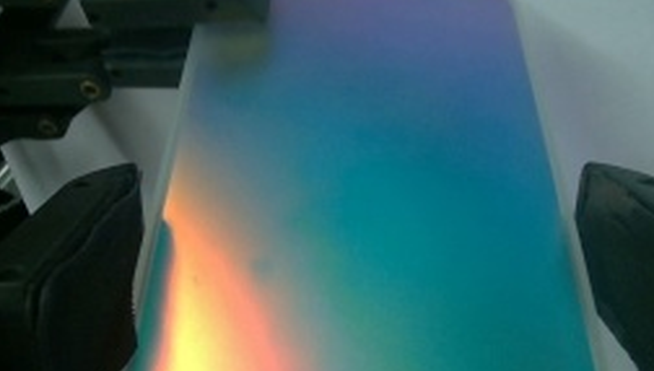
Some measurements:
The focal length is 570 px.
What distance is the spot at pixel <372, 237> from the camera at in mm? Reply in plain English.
Looking through the camera, the spot at pixel <372, 237> is about 95 millimeters away.

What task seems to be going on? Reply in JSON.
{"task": "unclear; the open gripper is positioned over a shiny, multicoloured flat surface"}

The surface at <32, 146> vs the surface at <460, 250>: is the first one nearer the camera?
No

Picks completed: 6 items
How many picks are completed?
6 items

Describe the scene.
A flat, shiny panel fills the middle of the view, shading from purple and blue to teal, with a bright orange and yellow glow at the lower left. Dark gripper fingers sit at the left and right edges, and more dark mechanical parts show at the upper left. The surface around the panel is pale grey or white.

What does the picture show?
A shiny, rainbow-coloured flat panel lies between two black gripper fingers, with a pale surface around it.

